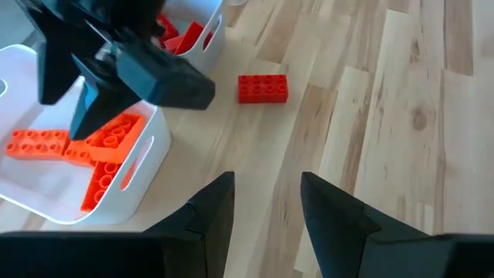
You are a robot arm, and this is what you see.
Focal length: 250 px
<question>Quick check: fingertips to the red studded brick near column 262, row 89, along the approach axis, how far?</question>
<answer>Around 22.4cm forward.</answer>
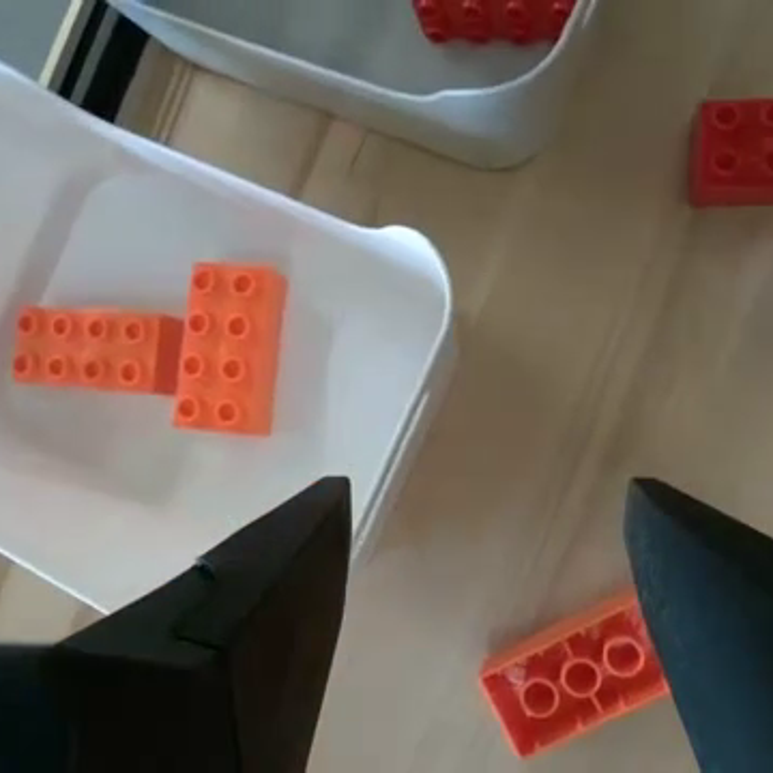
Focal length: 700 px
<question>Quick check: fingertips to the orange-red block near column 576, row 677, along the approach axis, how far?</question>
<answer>Around 9.2cm forward.</answer>
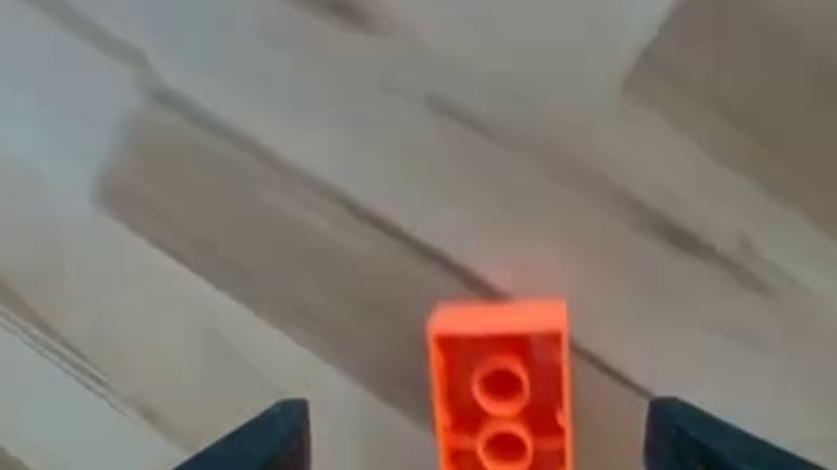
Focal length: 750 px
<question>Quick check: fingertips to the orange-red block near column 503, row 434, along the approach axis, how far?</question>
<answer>Around 4.5cm forward.</answer>
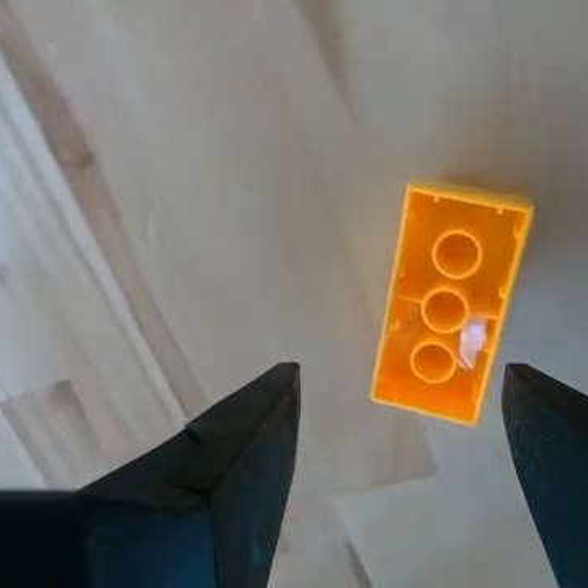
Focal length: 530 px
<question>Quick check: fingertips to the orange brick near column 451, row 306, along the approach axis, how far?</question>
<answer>Around 3.7cm forward.</answer>
